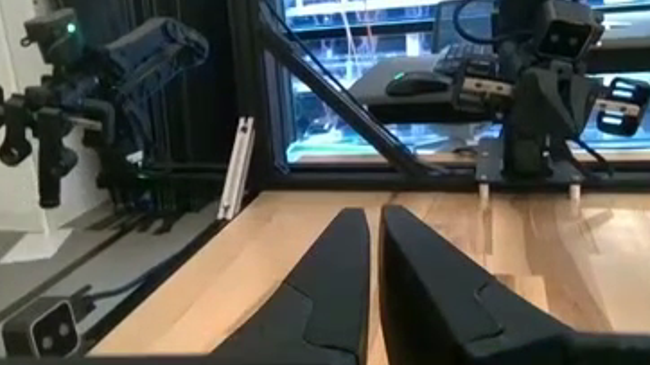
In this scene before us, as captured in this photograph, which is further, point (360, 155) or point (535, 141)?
point (360, 155)

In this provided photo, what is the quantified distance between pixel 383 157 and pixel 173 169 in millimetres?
323

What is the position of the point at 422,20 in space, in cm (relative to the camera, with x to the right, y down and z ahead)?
(58.6, -97.4, 343.6)

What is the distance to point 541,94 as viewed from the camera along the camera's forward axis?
53.1 centimetres

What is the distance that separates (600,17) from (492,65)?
11.0 centimetres

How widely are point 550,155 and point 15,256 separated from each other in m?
2.711

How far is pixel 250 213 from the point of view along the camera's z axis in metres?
0.751

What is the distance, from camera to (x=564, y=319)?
47.0 centimetres

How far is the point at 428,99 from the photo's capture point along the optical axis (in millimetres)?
1063

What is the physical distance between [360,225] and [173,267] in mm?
545

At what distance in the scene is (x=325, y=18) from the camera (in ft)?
11.608

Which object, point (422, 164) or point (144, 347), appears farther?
point (422, 164)

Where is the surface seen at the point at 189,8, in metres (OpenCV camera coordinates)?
(-0.653, -0.839, 2.719)

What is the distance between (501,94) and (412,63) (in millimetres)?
805

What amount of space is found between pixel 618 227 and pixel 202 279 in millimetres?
432

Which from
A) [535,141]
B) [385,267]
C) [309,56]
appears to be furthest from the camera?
[309,56]

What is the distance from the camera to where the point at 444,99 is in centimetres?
105.5

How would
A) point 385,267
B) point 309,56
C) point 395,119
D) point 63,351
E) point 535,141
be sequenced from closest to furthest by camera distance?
point 385,267, point 63,351, point 535,141, point 309,56, point 395,119

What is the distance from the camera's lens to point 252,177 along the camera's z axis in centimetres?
82.5

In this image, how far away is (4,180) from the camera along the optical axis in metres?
2.983

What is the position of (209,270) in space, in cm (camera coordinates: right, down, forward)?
(-11.8, 8.8, 60.1)

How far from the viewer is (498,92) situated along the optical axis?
1.875ft

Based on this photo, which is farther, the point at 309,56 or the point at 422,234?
the point at 309,56
